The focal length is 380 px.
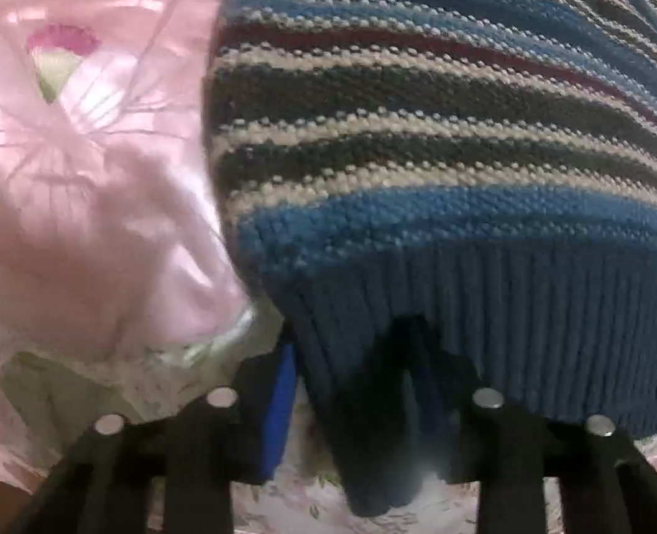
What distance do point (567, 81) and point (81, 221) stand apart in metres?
0.198

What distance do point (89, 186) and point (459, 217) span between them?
4.86 inches

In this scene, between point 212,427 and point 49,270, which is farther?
point 49,270

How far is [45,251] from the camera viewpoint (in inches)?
4.15

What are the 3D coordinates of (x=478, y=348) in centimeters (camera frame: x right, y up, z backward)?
(5.0, -2.8, -12.1)

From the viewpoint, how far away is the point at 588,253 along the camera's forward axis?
0.123 metres

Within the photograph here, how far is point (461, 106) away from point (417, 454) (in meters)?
0.123

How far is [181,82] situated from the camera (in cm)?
11.1

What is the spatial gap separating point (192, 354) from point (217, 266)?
0.031 meters

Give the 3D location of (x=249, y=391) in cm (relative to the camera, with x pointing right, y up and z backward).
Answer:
(-1.8, -2.8, -8.2)

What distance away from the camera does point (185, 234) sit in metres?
0.114

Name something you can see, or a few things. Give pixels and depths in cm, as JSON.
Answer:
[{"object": "ribbed blue hem", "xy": [571, 325], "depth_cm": 12.3}, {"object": "pink garment", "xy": [74, 176], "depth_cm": 10.6}, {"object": "striped knitted sweater", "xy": [478, 107], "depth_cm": 12.1}]

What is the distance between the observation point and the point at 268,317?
0.394 feet

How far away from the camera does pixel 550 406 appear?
4.94 inches

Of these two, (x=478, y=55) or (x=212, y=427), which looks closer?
(x=212, y=427)

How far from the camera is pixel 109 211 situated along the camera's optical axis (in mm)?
109

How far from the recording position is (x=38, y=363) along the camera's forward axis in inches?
4.49
